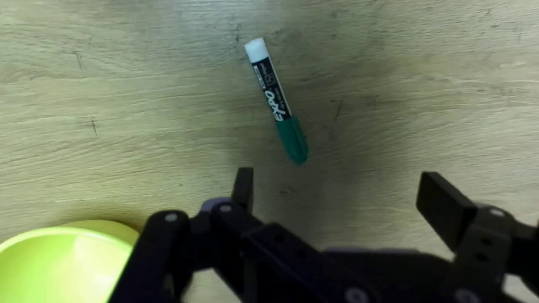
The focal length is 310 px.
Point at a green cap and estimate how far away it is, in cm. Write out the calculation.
Location: (289, 128)
Edges: (283, 144), (304, 136)
Span in the image = √((304 − 283)² + (144 − 136)²) = 22 px
Physical span ≈ 2.2 cm
Distance = focal length × physical span / span in the image = 310 × 2.2 / 22 = 31.0 cm
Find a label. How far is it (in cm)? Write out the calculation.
Location: (264, 72)
Edges: (260, 61), (284, 119)
Span in the image = √((284 − 260)² + (119 − 61)²) = 63 px
Physical span ≈ 5.9 cm
Distance = focal length × physical span / span in the image = 310 × 5.9 / 63 = 29.0 cm
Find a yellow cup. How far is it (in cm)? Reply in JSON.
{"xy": [62, 261], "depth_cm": 33.7}
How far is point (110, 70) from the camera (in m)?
0.28
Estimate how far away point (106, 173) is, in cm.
31.6
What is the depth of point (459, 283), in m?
0.07
